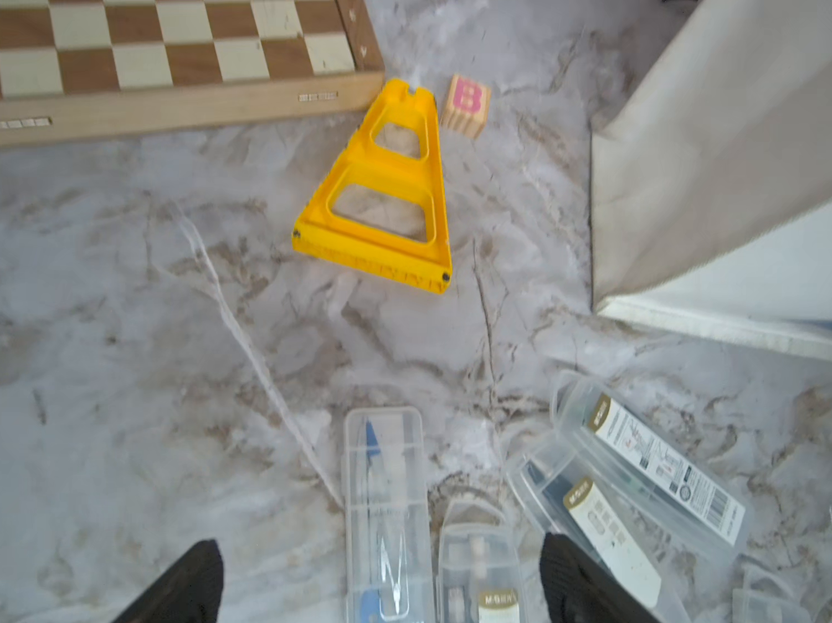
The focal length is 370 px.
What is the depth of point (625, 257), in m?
0.247
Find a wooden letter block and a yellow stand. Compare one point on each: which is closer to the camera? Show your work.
Wooden letter block: pixel (467, 104), depth ≈ 26.2 cm
Yellow stand: pixel (334, 238), depth ≈ 21.5 cm
Comparison: 21.5 < 26.2
Answer: yellow stand
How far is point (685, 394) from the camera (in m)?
0.260
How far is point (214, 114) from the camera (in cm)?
21.9
